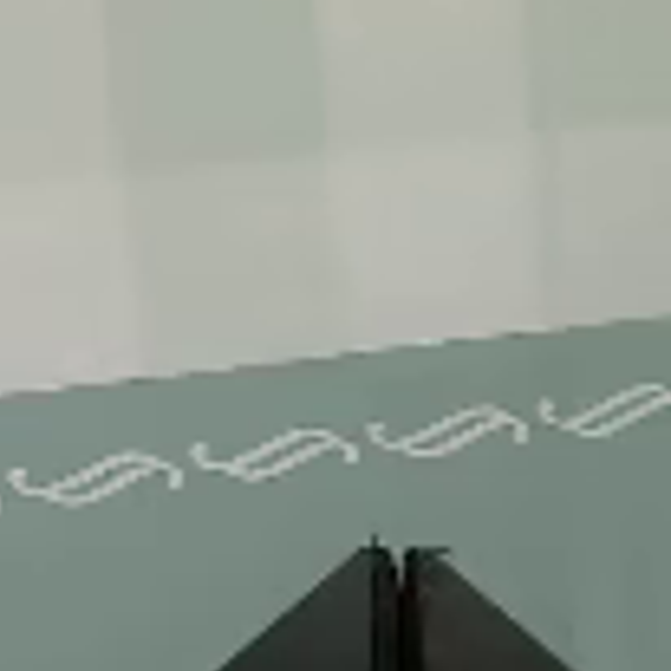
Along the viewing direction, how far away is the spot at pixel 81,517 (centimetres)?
30.9 cm

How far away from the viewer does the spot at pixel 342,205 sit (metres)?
0.302 m

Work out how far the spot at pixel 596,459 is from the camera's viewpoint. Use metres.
0.320 m

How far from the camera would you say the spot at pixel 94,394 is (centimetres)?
30.4 cm

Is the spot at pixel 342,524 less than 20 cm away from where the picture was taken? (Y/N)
N

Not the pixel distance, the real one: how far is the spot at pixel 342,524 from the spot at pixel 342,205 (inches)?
2.6 in

